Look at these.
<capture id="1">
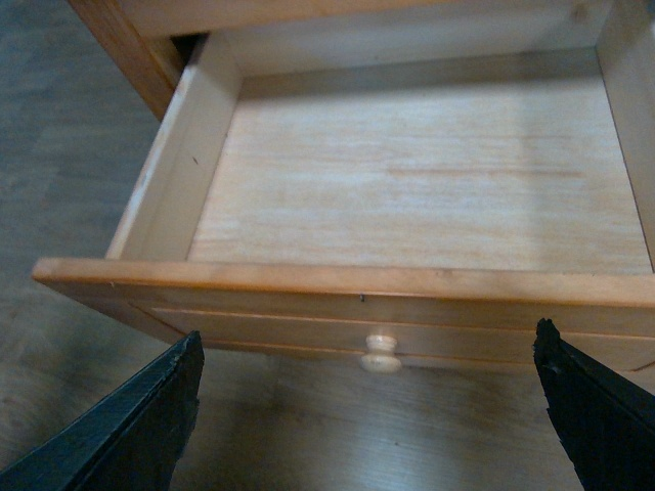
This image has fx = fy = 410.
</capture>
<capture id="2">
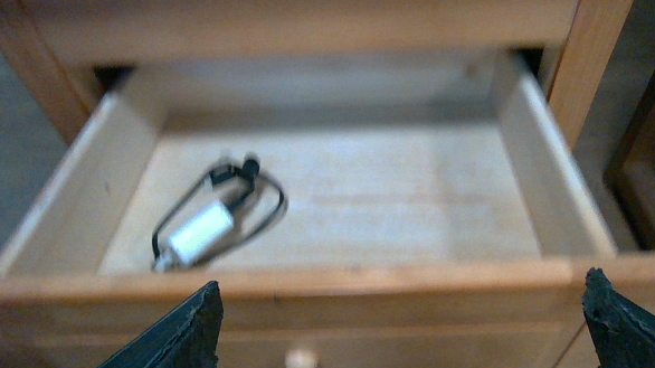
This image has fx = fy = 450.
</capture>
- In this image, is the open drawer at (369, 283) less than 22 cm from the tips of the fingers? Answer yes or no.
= yes
